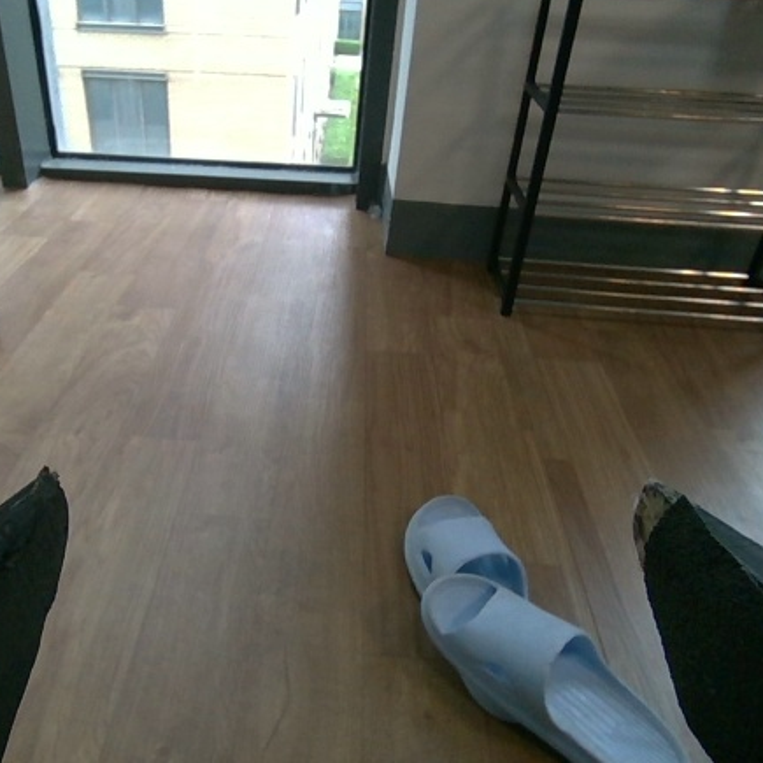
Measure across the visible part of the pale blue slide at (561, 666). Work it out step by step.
Physical span: about 8.4 cm
Edge pixels: (526, 726), (583, 631)
Apparent span = sqrt((583 - 526)^2 + (726 - 631)^2) = 111 px
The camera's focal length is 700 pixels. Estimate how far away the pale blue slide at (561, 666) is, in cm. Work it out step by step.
Depth = focal length * physical span / apparent span = 700 * 8.4 / 111 = 53.0 cm
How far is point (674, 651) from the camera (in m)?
0.089
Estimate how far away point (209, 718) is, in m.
0.579
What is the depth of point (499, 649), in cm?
53.8
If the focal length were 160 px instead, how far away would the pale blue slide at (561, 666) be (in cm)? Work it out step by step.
Depth = focal length * physical span / apparent span = 160 * 8.4 / 111 = 12.1 cm
